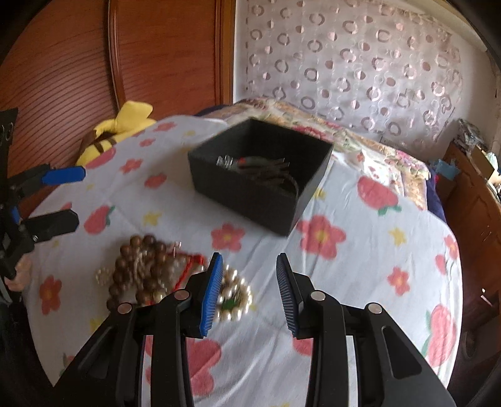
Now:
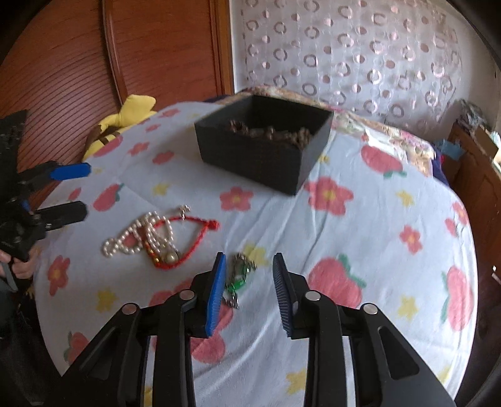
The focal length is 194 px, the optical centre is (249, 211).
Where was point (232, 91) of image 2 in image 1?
[231, 102]
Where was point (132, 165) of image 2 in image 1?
[124, 185]
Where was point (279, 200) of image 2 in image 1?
[271, 241]
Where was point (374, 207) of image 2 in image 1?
[366, 248]
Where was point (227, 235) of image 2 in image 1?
hidden
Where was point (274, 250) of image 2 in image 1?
[263, 295]
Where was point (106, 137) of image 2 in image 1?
[101, 143]
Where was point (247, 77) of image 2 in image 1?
[247, 87]
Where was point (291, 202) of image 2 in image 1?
[282, 243]
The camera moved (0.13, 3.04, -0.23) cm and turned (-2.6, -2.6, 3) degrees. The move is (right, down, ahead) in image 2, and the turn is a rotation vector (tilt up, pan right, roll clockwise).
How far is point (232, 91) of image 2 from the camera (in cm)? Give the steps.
Match in image 1: (231, 102)
Lens distortion: too large to triangulate
Depth by eye ≈ 204.9 cm
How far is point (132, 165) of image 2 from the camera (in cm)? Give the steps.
Match in image 1: (124, 185)
Lens distortion: too large to triangulate
Depth by eye ≈ 24.9 cm
